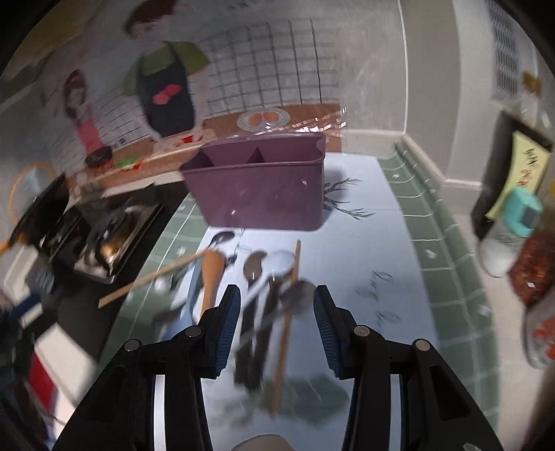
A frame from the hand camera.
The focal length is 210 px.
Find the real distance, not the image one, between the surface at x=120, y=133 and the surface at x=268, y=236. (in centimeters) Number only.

57.9

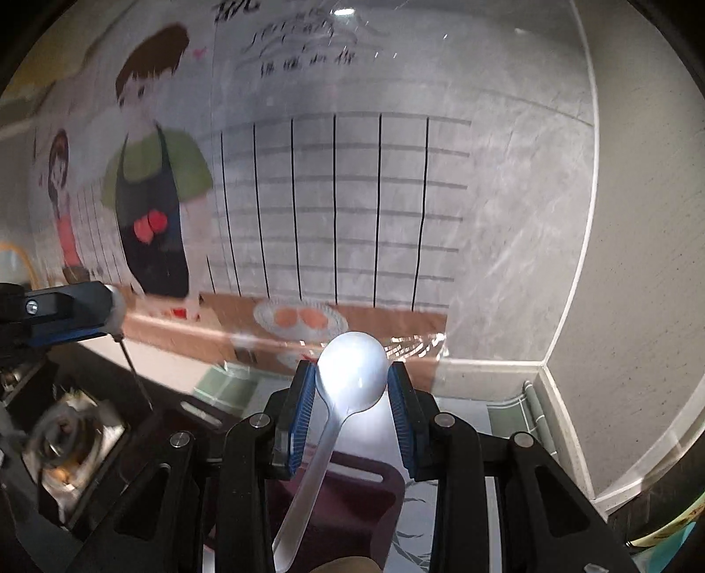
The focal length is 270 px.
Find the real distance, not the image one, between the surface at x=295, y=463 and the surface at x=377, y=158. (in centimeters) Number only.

23.0

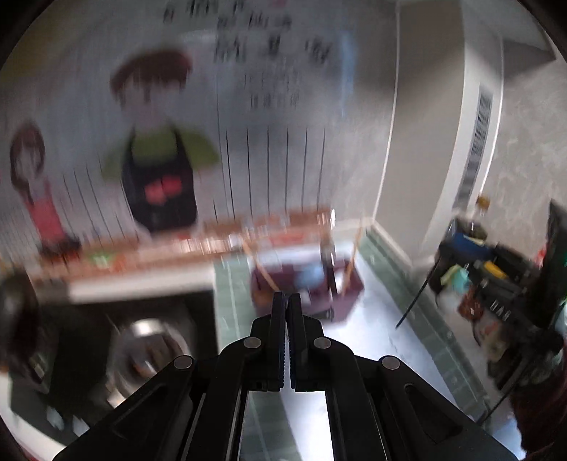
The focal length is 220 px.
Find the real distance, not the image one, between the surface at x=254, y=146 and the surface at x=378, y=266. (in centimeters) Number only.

42.0

